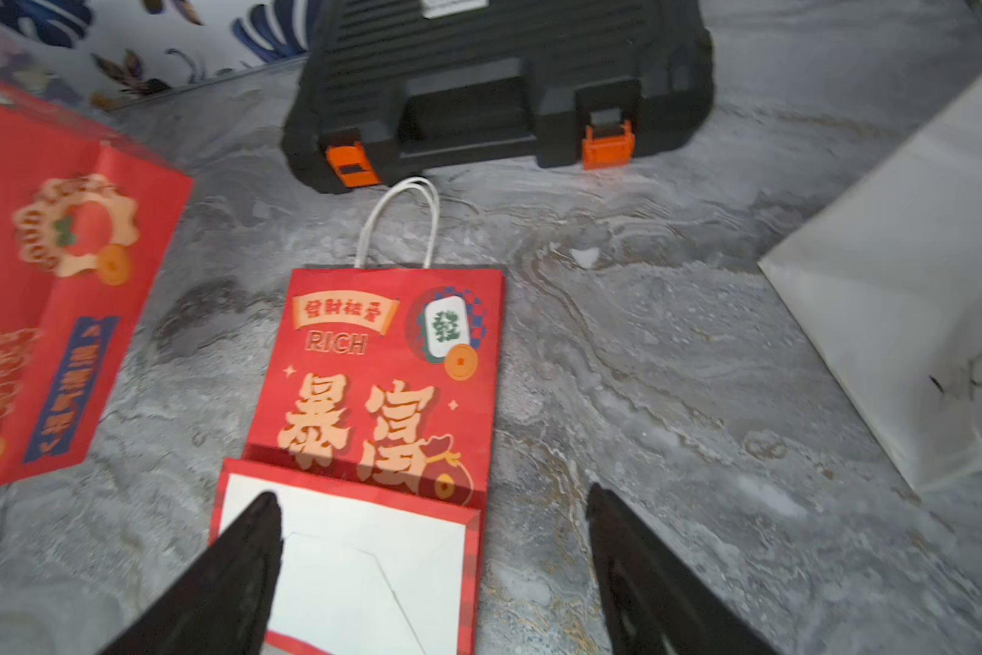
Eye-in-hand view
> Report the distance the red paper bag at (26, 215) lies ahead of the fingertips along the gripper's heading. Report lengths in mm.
139
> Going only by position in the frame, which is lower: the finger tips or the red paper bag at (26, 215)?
The finger tips.
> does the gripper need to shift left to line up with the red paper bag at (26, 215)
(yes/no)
Yes.
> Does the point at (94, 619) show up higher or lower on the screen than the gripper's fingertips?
Lower.
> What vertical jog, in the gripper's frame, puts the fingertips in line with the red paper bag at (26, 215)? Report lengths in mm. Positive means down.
-24
